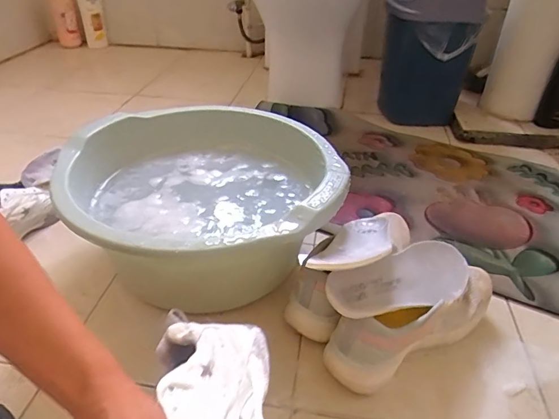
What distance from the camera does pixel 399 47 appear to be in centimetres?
110.2

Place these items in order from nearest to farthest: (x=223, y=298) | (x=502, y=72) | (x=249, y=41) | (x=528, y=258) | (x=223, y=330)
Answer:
(x=223, y=330) → (x=223, y=298) → (x=528, y=258) → (x=502, y=72) → (x=249, y=41)

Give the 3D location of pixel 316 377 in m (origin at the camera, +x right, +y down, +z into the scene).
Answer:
(0.047, 0.211, 0.532)

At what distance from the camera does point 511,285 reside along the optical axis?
0.660m

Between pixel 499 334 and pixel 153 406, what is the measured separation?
491mm

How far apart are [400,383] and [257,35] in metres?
1.364

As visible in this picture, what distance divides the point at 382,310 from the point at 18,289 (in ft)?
1.127

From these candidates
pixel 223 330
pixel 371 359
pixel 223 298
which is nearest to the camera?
pixel 223 330

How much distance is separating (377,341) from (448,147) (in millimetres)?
697

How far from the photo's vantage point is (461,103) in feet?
3.880

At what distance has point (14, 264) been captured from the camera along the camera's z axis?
313mm

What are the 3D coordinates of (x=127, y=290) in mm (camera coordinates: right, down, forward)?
(-224, 119, 622)

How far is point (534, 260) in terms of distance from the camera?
2.284 ft

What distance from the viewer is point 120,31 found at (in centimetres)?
175.6

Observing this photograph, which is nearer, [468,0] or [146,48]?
[468,0]

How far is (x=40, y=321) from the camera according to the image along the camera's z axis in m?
0.307

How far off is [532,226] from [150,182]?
2.235 feet

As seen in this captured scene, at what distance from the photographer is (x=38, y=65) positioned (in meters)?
1.760

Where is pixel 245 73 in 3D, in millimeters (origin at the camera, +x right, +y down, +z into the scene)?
(-136, -538, 1684)

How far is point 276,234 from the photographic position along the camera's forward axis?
48.6 cm

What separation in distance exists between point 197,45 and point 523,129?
1243mm

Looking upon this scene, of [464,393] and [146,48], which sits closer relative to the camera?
[464,393]

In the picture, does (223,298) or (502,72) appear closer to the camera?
(223,298)
